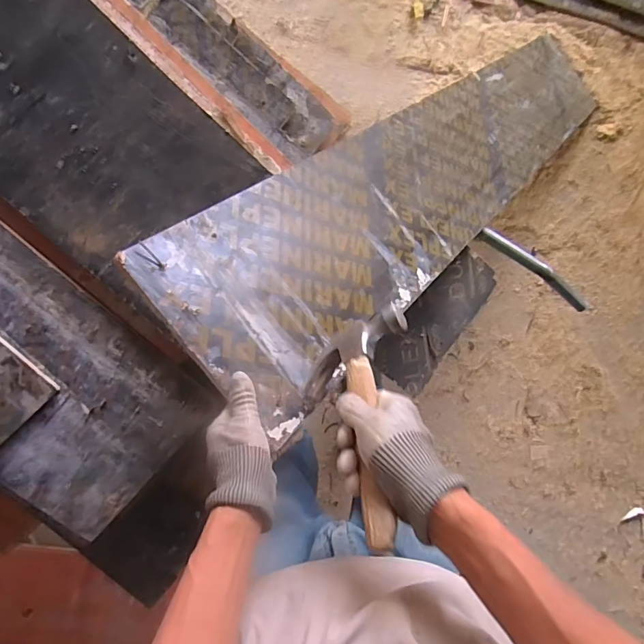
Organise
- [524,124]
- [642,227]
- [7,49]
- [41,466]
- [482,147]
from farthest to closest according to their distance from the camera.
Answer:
[642,227]
[524,124]
[482,147]
[41,466]
[7,49]

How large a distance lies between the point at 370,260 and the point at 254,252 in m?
0.188

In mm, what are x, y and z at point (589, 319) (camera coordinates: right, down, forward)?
(846, -8, 1408)

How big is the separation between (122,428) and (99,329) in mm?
154

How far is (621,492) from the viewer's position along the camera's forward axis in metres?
1.466

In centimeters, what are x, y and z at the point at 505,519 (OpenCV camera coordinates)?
(55.6, 59.9, 135.3)

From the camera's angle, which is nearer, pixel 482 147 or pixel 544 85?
pixel 482 147

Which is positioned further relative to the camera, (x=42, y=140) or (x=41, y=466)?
(x=41, y=466)

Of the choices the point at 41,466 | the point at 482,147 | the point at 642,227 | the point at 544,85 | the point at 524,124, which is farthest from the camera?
the point at 642,227

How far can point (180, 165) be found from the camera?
0.635m

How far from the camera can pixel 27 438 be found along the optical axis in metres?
0.664

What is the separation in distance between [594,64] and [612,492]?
1336mm

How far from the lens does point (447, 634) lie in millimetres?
367

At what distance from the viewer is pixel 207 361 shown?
48.0cm

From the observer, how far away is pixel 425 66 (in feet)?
4.216

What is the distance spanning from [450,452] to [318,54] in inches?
48.05

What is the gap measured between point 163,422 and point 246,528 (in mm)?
349

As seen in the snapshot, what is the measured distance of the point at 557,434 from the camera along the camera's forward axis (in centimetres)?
142.6

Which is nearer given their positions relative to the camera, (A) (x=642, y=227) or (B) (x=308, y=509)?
(B) (x=308, y=509)

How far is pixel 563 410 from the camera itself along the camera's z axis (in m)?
1.423

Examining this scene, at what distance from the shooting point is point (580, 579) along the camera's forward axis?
1.471m

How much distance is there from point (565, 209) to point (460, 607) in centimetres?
130.3

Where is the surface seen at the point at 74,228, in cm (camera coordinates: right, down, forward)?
(-34.6, -13.1, 62.4)
